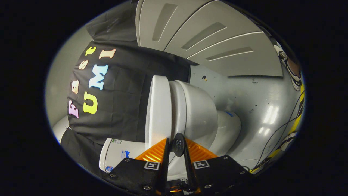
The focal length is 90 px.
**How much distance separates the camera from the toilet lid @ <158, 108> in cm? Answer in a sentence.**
The z-distance from the camera to the toilet lid @ <158, 108> is 13.5 centimetres.

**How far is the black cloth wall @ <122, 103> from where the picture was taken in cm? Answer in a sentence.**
The image puts the black cloth wall @ <122, 103> at a depth of 89.9 centimetres.

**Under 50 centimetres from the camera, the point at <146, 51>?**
no

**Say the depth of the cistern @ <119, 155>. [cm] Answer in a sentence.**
Relative to the camera, the cistern @ <119, 155> sits at a depth of 28.6 centimetres.

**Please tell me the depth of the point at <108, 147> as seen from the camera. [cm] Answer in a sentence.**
In this image, the depth of the point at <108, 147> is roughly 29.9 centimetres.

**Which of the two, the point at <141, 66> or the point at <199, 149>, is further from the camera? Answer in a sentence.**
Between the point at <141, 66> and the point at <199, 149>, the more distant from the lens is the point at <141, 66>.

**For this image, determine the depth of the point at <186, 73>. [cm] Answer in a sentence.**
The z-distance from the camera to the point at <186, 73> is 102.8 centimetres.

